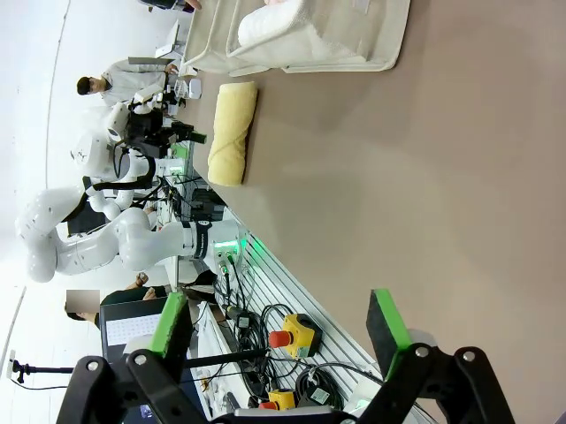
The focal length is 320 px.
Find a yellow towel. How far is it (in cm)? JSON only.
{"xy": [236, 97], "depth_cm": 60.5}
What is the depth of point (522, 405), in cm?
17.9
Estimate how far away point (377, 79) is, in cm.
34.7
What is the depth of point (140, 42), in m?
3.228
